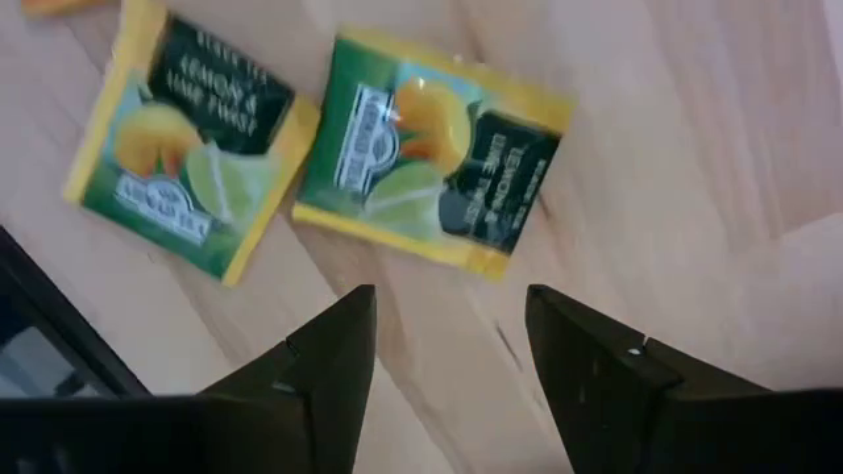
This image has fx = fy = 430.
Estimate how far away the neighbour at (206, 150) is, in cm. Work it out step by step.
Physical size: about 6.5 cm
Endpoints: (101, 94), (283, 192)
Apparent size = sqrt((283 - 101)^2 + (192 - 94)^2) = 207 px
Depth = focal length * physical size / apparent size = 430 * 6.5 / 207 = 13.5 cm
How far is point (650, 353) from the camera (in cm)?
6.9
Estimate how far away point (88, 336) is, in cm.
17.4
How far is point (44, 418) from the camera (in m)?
0.035
